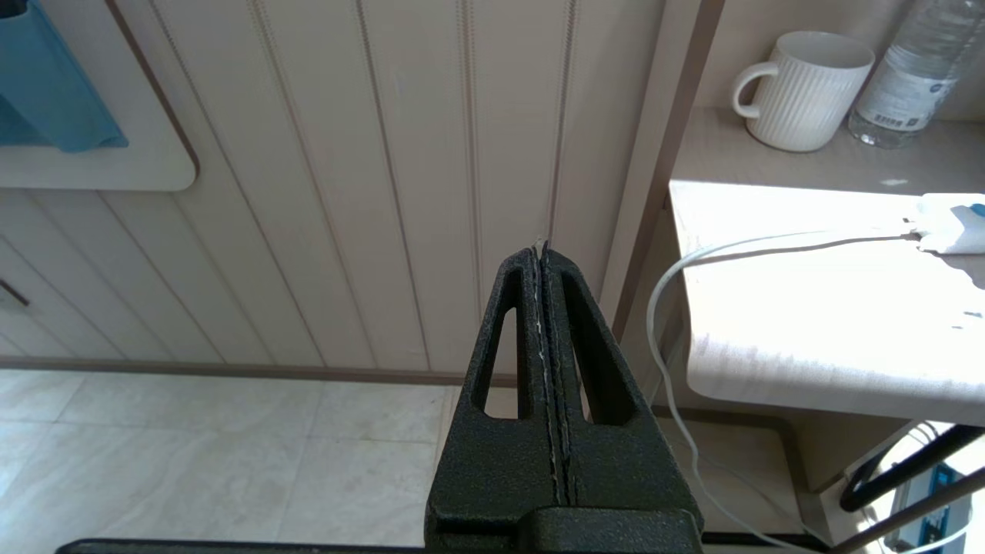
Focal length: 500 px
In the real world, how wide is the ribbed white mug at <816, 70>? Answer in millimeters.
Approximately 103 mm
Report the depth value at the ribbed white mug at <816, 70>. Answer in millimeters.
Approximately 482 mm
